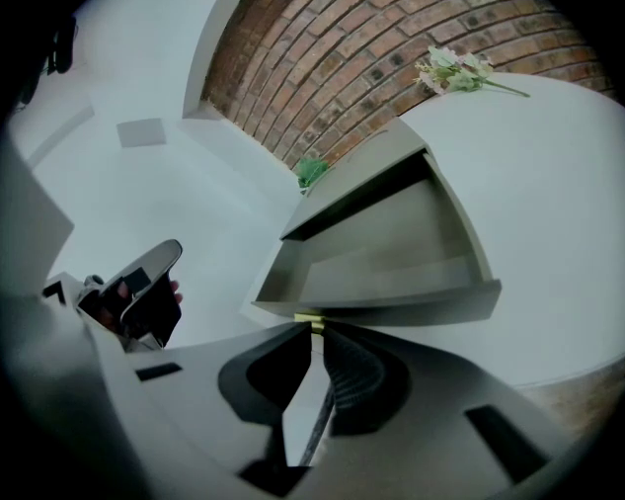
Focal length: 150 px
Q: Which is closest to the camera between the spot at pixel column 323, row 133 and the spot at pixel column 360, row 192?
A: The spot at pixel column 360, row 192 is closer to the camera.
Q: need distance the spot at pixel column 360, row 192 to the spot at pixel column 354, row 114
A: The distance is about 18.6 inches.
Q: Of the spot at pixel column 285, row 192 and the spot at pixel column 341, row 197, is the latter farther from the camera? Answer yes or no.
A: No.
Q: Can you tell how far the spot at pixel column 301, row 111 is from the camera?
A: Somewhere near 16.8 inches.
